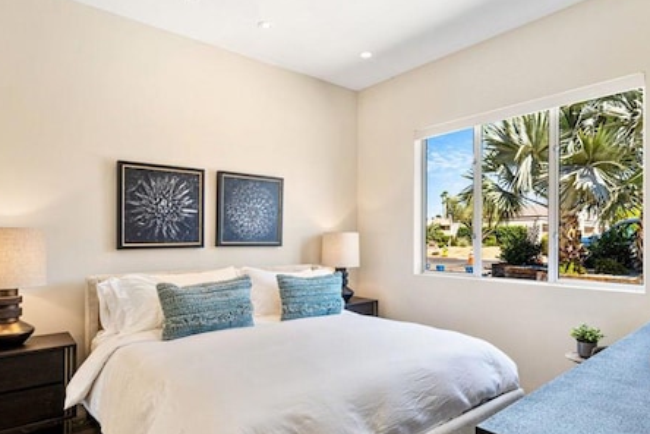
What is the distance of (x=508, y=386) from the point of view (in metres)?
2.49

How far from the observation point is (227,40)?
364 cm

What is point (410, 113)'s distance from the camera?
4187 mm

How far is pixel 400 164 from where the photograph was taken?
428cm

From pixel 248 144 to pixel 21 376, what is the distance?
244 cm

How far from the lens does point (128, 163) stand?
10.6 feet

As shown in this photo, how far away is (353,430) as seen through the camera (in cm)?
172

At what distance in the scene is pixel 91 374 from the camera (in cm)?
243

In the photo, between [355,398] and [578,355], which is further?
[578,355]

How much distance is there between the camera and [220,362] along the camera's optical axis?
2.04m

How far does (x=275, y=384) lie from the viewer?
179 cm

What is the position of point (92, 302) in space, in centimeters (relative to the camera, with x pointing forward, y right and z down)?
(292, -162, 60)

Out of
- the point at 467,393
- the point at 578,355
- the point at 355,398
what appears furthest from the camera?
the point at 578,355

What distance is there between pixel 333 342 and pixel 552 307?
175cm

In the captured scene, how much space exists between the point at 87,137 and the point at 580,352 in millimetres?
3721

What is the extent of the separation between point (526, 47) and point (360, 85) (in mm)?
1798

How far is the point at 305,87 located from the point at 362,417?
3.42 metres

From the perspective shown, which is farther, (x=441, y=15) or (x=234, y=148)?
(x=234, y=148)

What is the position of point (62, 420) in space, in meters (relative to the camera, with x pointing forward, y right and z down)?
(2.55, -1.62, 1.25)

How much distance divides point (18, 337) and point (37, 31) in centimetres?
204

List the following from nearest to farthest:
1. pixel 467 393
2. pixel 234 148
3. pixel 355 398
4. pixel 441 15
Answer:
pixel 355 398
pixel 467 393
pixel 441 15
pixel 234 148

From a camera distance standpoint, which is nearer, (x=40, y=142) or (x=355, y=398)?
(x=355, y=398)

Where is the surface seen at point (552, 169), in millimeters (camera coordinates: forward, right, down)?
(3216, 1749, -360)
